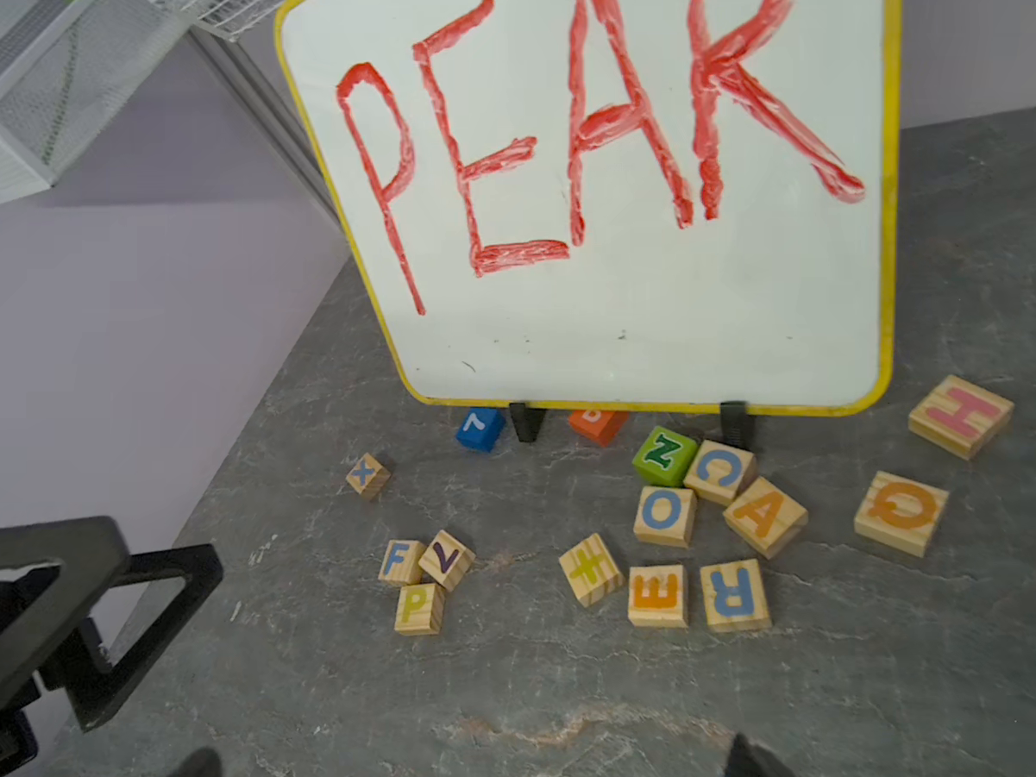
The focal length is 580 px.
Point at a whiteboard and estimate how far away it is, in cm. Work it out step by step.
Position in the image: (695, 285)
Endpoints: (329, 182), (894, 182)
Apparent size = 894 - 329 = 565 px
Real size ≈ 34.3 cm
Distance from the camera = focal length × real size / apparent size = 580 × 34.3 / 565 = 35.2 cm
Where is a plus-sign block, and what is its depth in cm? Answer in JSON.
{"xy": [586, 562], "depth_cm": 35.4}
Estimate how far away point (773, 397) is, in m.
0.331
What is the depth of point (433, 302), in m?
0.435
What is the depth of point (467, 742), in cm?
35.2
